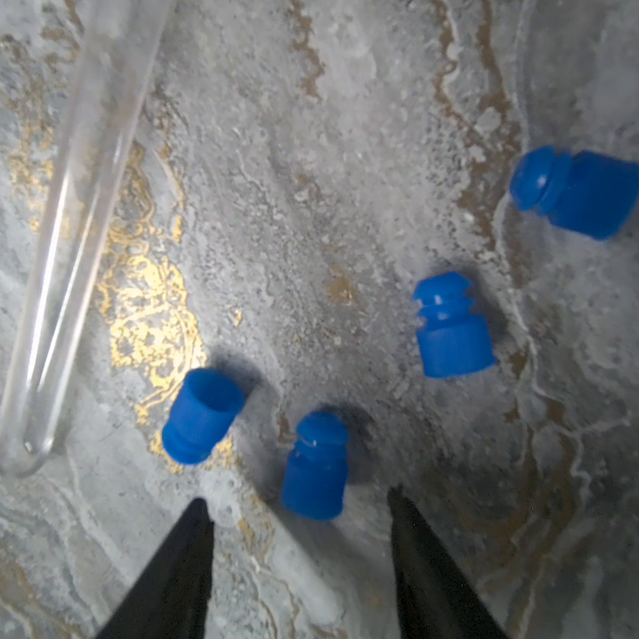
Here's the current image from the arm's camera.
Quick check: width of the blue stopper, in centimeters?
Maybe 1.5 centimetres.

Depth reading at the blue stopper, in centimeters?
The blue stopper sits about 9.9 centimetres away.

